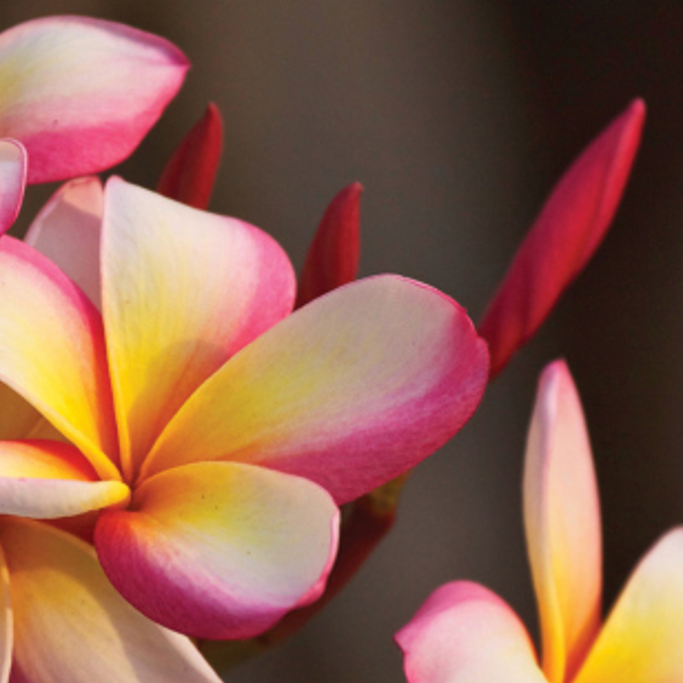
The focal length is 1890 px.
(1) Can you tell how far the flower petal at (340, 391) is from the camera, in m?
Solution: 0.200
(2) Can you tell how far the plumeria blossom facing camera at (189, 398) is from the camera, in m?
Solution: 0.208
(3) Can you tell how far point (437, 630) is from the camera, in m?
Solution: 0.213
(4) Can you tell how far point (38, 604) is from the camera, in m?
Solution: 0.206
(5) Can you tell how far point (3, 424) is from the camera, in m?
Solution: 0.218
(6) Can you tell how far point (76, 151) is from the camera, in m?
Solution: 0.220
